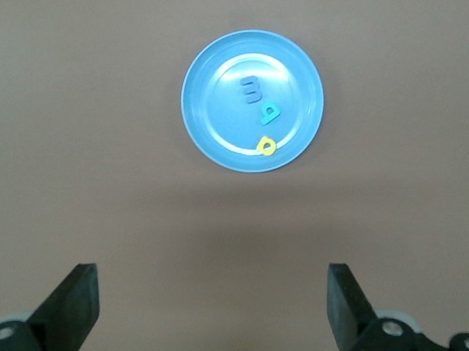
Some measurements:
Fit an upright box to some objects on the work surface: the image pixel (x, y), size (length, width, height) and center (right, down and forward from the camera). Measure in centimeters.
- blue plate: [253, 101]; [19.3, 19.2, 1.8]; [2.5, -10.4, 54.4] cm

